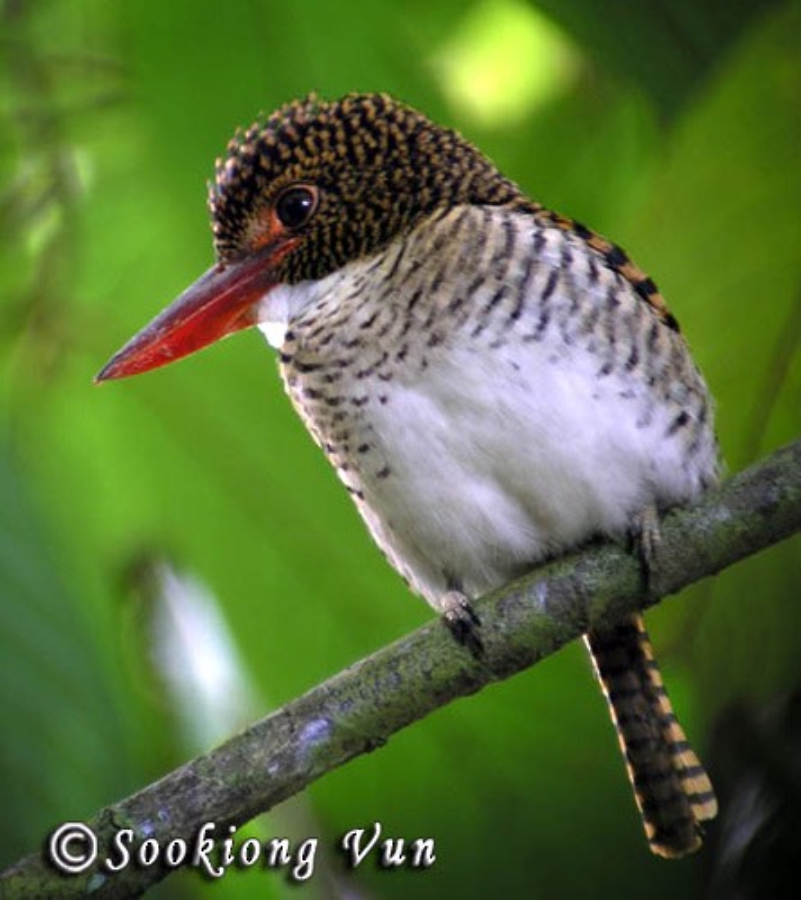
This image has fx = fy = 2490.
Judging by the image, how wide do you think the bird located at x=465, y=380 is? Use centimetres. 6.9 centimetres
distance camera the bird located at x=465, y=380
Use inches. 18.2 inches
